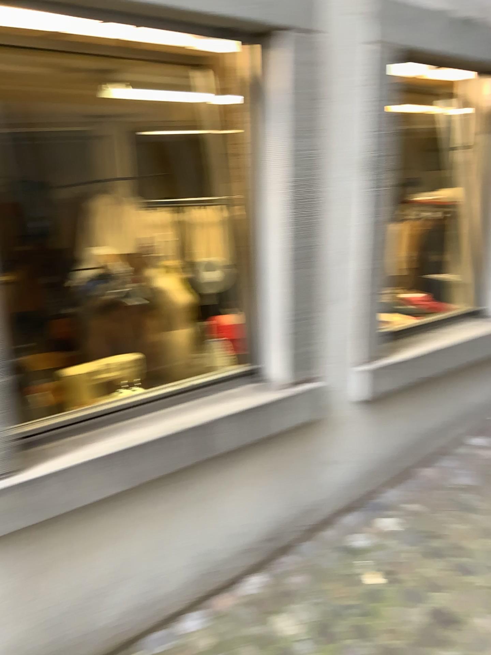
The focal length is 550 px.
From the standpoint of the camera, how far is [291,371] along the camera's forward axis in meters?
2.05

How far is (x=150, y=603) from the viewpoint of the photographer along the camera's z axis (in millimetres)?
1809

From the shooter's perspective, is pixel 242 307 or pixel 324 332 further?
pixel 324 332

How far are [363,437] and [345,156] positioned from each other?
120cm

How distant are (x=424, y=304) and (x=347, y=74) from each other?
1.33 metres

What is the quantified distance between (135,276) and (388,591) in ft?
9.15

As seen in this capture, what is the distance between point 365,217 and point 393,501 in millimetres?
1182

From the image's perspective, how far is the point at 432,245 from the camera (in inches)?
116

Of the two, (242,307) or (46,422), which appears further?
(242,307)

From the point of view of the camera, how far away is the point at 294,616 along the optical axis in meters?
1.77

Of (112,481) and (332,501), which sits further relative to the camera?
(332,501)

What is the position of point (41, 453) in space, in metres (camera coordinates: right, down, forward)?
(-0.57, 0.37, 1.52)

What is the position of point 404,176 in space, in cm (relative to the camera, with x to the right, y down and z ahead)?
(85, -76, 289)

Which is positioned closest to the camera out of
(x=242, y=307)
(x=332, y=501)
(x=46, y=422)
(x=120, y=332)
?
(x=46, y=422)

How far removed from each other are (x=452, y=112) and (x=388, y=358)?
4.34ft

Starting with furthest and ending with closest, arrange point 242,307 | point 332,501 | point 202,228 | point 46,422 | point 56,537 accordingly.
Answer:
point 332,501 > point 202,228 > point 242,307 > point 46,422 > point 56,537

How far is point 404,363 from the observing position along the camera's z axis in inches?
96.3

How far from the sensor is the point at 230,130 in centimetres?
186

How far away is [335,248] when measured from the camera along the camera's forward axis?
2.06 meters

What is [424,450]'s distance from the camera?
2.65m

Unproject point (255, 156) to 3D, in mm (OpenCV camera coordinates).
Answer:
(36, -527, 1755)

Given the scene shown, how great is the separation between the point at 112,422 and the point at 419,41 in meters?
1.84

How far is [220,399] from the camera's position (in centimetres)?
190
